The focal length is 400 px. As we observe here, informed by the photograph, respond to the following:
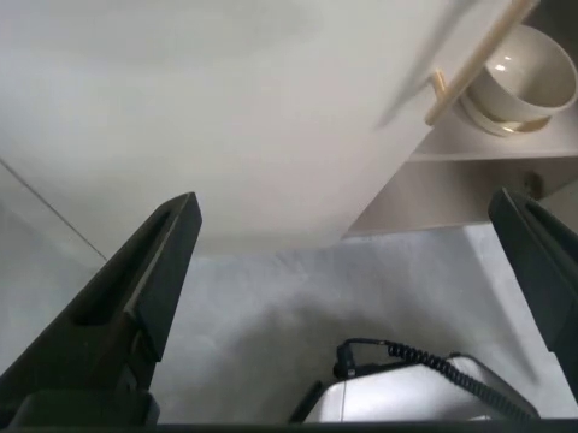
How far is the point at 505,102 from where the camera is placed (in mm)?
489

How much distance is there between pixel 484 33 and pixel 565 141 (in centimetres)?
39.2

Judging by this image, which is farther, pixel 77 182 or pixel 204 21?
pixel 77 182

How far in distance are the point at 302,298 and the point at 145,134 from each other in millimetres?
567

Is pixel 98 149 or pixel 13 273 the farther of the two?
pixel 13 273

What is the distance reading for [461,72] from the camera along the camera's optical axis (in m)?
0.292

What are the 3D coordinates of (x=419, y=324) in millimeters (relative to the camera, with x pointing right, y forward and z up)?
(286, 833, -235)

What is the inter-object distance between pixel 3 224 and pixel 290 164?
11.28 inches

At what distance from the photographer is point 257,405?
73.8cm

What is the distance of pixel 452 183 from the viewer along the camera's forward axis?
2.657 ft

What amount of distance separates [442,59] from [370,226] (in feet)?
1.580

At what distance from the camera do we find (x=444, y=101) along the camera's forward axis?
31.6 cm

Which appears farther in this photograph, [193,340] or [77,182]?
[193,340]

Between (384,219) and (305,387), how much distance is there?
364mm

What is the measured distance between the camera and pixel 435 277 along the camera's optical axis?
87.4cm

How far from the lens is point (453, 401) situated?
563 millimetres

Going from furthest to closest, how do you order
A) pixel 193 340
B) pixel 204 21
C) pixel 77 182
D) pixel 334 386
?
pixel 193 340 → pixel 334 386 → pixel 77 182 → pixel 204 21

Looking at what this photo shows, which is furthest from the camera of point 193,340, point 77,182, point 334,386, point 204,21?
point 193,340

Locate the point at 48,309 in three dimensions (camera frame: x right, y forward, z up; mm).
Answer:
(-299, 509, -117)

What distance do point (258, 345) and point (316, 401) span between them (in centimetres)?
24.4

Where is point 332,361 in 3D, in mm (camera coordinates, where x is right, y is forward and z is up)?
(90, 784, -293)

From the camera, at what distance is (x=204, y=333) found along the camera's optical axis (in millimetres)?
762

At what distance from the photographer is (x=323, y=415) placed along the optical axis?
52.8 centimetres
